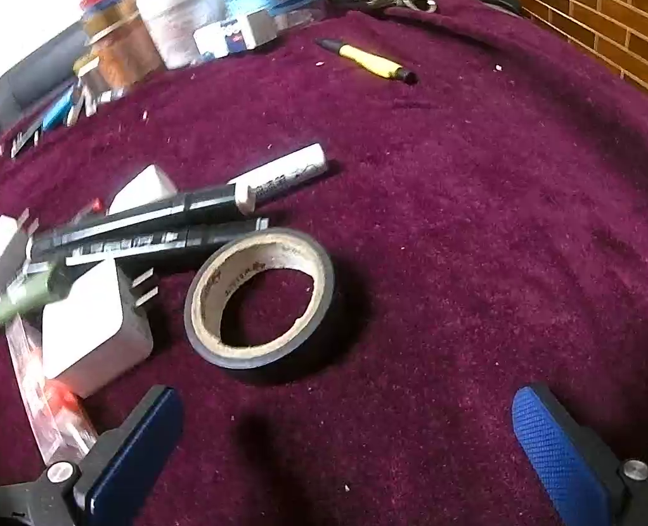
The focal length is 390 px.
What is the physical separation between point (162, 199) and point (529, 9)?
1.176 metres

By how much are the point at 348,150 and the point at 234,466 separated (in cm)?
16.0

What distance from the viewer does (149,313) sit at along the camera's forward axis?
0.552 feet

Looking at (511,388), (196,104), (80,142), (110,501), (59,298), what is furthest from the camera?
(80,142)

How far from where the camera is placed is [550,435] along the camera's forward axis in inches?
3.07

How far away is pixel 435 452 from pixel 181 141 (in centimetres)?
25.5

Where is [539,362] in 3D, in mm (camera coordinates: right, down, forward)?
(70, 32, 111)

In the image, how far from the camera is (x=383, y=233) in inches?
6.36

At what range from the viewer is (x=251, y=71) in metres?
0.307

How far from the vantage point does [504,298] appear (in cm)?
12.9

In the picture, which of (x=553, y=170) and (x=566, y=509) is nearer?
(x=566, y=509)

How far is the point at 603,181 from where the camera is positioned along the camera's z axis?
145 millimetres

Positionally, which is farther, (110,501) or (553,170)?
(553,170)

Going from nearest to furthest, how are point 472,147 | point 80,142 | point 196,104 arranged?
point 472,147
point 196,104
point 80,142

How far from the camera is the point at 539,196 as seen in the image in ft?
0.498

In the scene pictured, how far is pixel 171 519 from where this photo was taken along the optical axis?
4.27 inches

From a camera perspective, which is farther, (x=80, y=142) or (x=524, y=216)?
(x=80, y=142)

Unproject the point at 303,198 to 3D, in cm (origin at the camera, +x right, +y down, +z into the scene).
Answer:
(-1.0, -3.1, 18.7)

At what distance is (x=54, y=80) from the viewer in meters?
1.149

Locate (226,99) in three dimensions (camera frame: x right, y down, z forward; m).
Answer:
(-0.078, -0.129, 0.285)

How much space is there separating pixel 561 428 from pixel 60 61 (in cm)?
171.7

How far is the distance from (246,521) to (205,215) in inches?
4.90

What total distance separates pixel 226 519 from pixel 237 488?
0.039ft
